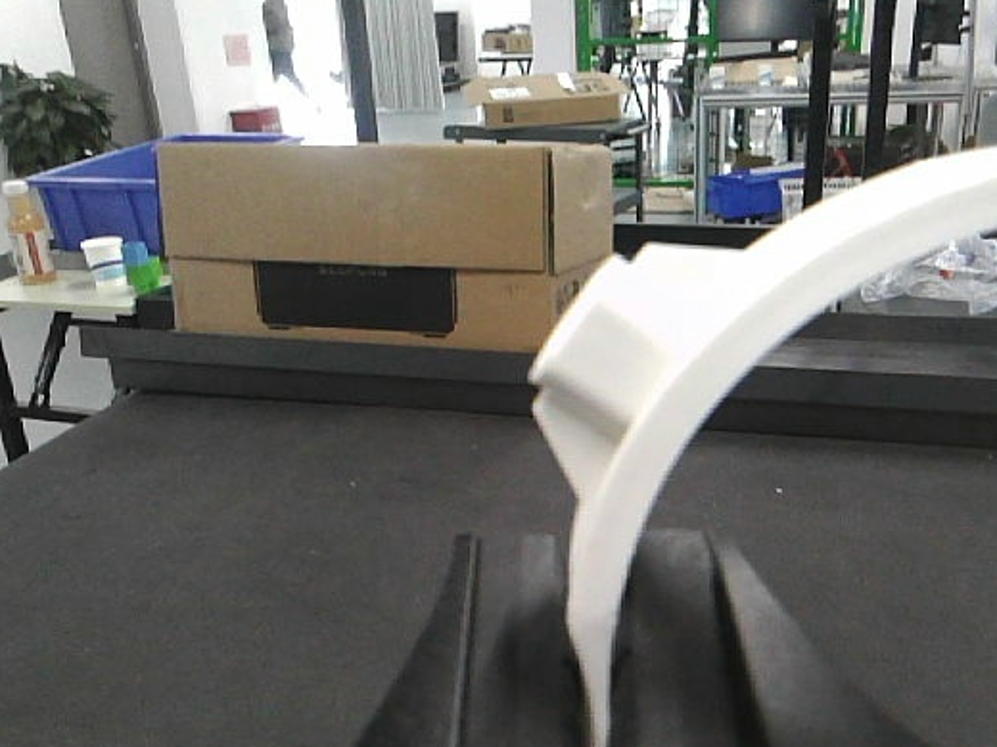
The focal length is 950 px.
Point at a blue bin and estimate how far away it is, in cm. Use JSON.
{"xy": [106, 194], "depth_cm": 167.2}
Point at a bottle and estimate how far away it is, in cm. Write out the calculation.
Pixel: (25, 225)
Endpoints: (18, 181), (38, 282)
Size in pixels = √((38 - 18)² + (282 - 181)²) = 103 px
True size ≈ 18.1 cm
Distance from the camera = focal length · true size / size in pixels = 950 · 18.1 / 103 = 166.9 cm
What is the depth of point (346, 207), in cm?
100.3
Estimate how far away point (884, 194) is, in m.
0.09
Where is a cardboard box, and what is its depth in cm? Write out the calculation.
Pixel: (409, 244)
Endpoints: (167, 247), (610, 247)
Size in pixels = 610 - 167 = 443 px
True size ≈ 49.6 cm
Distance from the camera = focal length · true size / size in pixels = 950 · 49.6 / 443 = 106.4 cm
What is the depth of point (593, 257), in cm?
108.1
